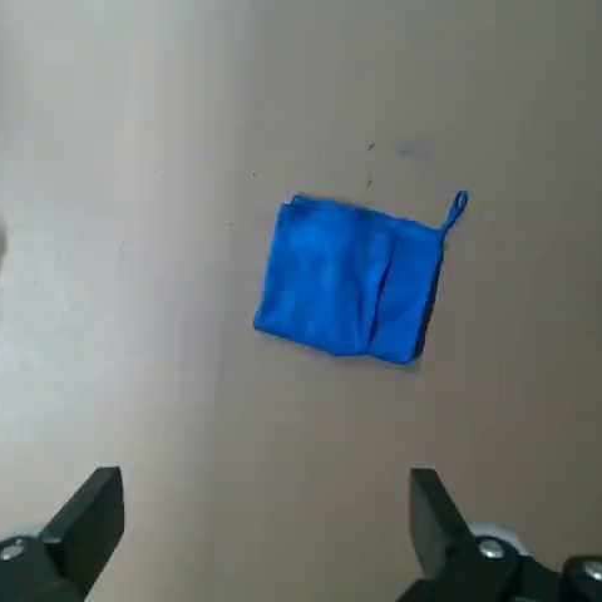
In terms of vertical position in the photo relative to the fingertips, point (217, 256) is further up.
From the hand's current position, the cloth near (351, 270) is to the right.
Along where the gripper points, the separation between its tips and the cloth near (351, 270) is 34.3 centimetres.
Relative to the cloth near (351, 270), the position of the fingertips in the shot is lower.
